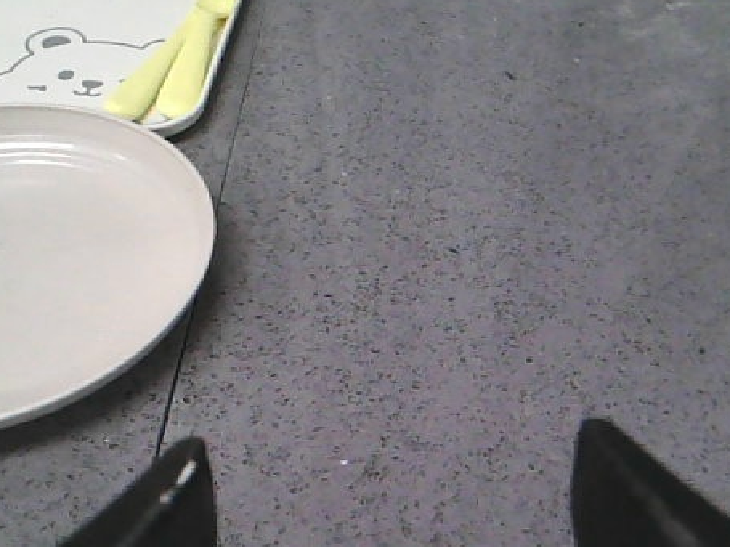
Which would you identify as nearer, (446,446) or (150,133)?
(446,446)

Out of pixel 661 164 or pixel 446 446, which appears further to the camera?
pixel 661 164

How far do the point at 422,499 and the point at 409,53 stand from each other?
32.6 centimetres

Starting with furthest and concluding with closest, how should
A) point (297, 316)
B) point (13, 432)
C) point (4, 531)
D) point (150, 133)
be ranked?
point (150, 133) → point (297, 316) → point (13, 432) → point (4, 531)

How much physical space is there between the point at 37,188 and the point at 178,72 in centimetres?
11.4

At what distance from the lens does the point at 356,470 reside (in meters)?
0.31

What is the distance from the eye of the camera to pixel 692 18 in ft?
1.95

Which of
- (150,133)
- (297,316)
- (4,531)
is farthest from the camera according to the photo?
(150,133)

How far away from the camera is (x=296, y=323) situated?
1.187 ft

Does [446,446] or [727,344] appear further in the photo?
[727,344]

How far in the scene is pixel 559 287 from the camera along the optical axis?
389 millimetres

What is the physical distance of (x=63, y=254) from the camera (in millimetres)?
381

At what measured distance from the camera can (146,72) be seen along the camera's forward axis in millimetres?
477

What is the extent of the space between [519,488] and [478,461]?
1.9 cm

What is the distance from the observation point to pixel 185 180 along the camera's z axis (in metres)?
0.39

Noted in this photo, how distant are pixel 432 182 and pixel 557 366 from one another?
0.444 ft

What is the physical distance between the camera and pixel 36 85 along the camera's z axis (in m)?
0.47

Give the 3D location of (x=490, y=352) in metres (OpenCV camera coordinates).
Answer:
(0.057, 0.036, 0.357)

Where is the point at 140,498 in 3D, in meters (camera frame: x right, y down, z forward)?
(-0.026, 0.026, 0.094)

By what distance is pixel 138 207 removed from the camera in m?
0.40

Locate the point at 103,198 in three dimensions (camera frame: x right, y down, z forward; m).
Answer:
(-0.133, -0.038, 0.408)

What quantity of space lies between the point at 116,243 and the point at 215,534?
29.9 cm

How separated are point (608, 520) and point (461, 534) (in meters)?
0.21
